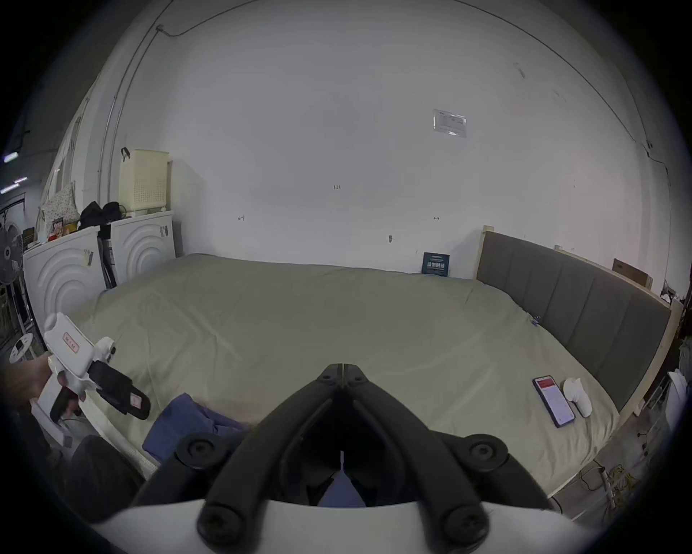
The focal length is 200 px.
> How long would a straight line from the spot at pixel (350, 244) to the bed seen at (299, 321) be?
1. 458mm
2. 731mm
2
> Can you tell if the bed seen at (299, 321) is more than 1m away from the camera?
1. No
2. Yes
1
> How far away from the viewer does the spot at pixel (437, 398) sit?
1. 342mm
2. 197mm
1
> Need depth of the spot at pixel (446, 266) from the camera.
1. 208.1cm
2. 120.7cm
2
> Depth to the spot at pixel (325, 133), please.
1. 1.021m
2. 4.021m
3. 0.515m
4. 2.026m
1
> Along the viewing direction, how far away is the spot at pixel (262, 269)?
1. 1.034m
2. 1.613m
1
